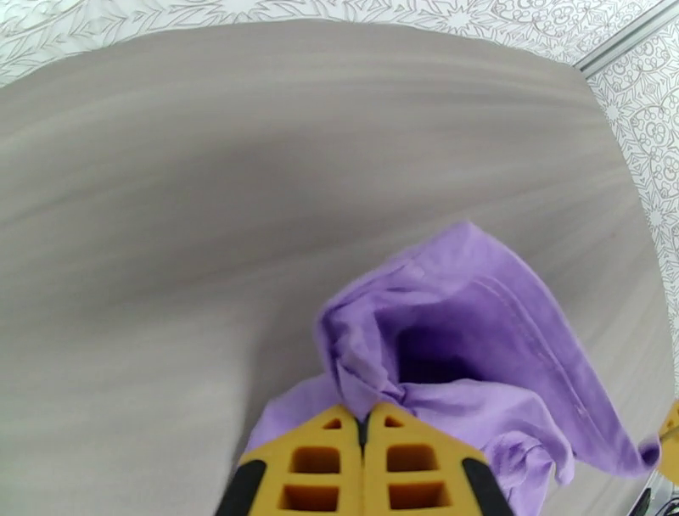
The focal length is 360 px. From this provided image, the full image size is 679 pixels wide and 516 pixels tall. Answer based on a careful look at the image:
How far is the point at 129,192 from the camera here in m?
0.168

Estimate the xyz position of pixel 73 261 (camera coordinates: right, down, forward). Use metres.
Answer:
(-0.148, 0.005, 0.145)

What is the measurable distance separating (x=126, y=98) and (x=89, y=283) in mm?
121

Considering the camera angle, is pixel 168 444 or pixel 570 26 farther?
pixel 570 26

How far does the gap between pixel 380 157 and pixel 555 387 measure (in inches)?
7.19

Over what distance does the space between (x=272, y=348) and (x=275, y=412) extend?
35 mm

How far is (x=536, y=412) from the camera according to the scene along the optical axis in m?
0.126

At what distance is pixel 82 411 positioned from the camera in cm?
12.7

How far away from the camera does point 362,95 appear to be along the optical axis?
0.253 meters

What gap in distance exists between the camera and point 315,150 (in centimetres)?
22.2

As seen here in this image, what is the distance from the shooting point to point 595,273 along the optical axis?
0.330 metres

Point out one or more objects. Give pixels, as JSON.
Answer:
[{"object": "purple fabric", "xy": [475, 339]}]

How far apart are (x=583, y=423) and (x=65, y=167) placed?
322 mm

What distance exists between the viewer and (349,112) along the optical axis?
243mm

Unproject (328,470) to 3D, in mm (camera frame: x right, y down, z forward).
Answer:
(-5, 50, 70)

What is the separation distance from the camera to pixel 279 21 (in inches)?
9.77

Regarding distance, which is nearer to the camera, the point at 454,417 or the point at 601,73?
the point at 454,417

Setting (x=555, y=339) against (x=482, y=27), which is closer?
(x=555, y=339)
